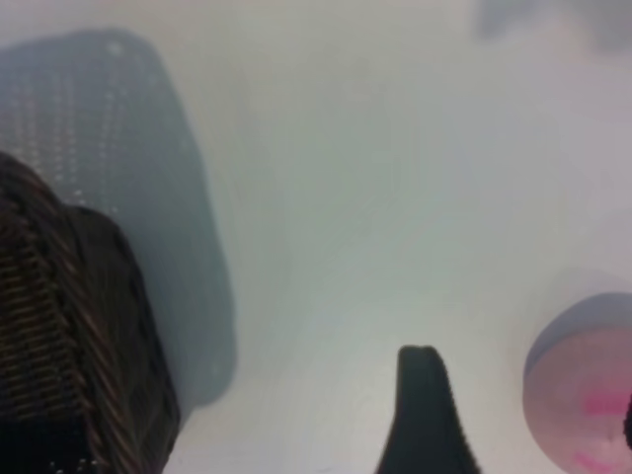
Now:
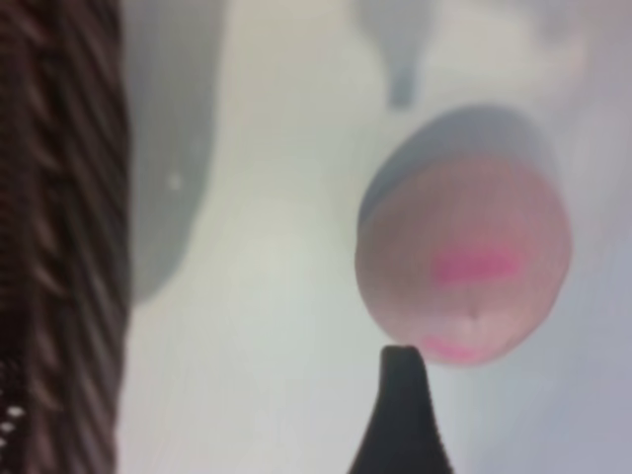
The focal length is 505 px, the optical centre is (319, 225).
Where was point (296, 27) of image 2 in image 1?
[492, 224]
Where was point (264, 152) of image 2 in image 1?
[463, 294]
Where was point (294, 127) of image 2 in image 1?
[485, 281]
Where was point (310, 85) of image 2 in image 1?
[498, 256]
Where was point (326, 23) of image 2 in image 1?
[511, 223]
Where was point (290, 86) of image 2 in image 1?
[485, 256]
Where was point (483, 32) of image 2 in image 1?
[614, 233]
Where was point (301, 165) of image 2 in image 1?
[487, 304]
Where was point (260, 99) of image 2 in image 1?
[465, 262]
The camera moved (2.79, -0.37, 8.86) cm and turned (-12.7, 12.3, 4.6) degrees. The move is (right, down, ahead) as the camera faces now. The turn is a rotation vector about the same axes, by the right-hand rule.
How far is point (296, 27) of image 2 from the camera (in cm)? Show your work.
Match in image 1: (492, 224)
Lens distortion: small
Corrected for the turn = (492, 224) rotated by (12.7, -12.3, -4.6) degrees = (375, 103)
Disparity in x = 375 − 296 = 79 px
Pixels from centre = 375 − 319 = 56 px
Depth = (focal length × move right − pixels from centre × move ahead) ÷ disparity = (505 × 2.79 − 56 × 8.86) ÷ 79 = (1408.95 − 496.16) ÷ 79 = 912.79 ÷ 79 = 11.6 cm
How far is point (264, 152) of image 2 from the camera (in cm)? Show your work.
Match in image 1: (463, 294)
Lens distortion: small
Corrected for the turn = (463, 294) rotated by (12.7, -12.3, -4.6) degrees = (351, 174)
Disparity in x = 351 − 264 = 87 px
Pixels from centre = 351 − 319 = 32 px
Depth = (focal length × move right − pixels from centre × move ahead) ÷ disparity = (505 × 2.79 − 32 × 8.86) ÷ 87 = (1408.95 − 283.52) ÷ 87 = 1125.43 ÷ 87 = 12.9 cm
